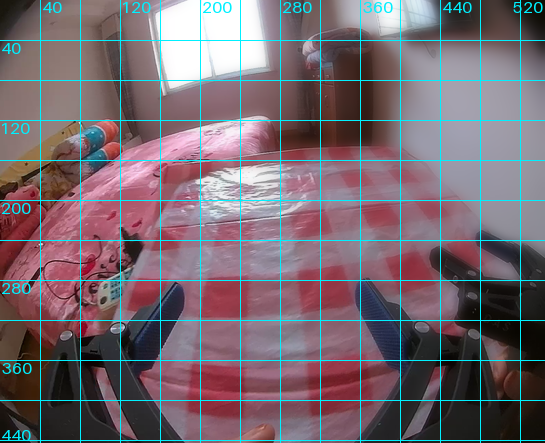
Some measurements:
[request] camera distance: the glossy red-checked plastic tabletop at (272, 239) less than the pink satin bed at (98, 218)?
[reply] yes
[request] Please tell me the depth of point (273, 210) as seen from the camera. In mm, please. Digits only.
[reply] 346
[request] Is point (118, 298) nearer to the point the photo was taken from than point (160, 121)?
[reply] yes
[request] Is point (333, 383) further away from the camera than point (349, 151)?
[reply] no
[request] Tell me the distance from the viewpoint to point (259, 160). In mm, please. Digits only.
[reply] 493
